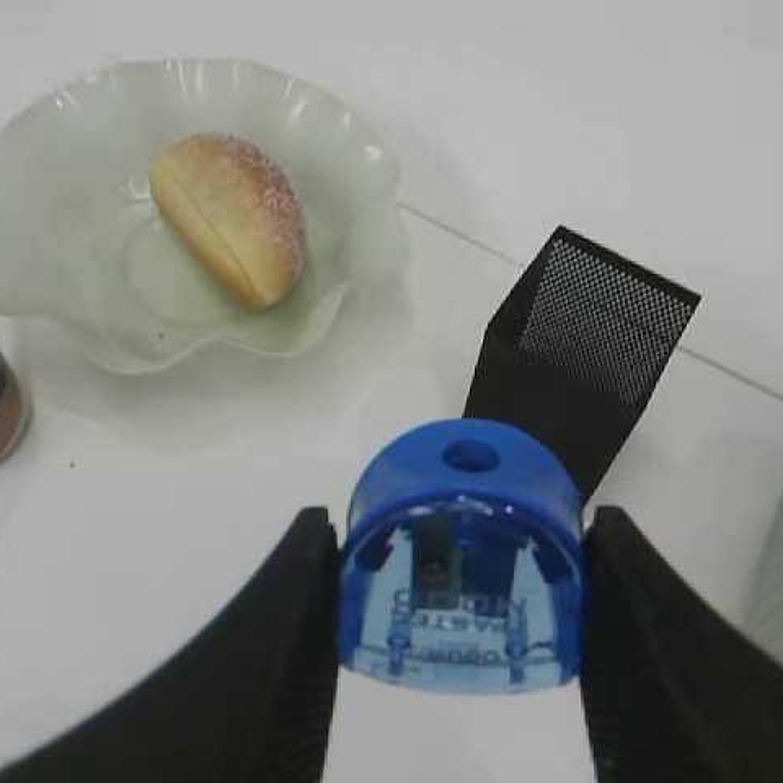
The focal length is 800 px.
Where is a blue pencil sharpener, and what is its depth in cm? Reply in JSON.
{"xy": [464, 578], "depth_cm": 10.9}
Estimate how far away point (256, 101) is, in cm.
48.5
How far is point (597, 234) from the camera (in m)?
0.521
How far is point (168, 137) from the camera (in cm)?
48.0
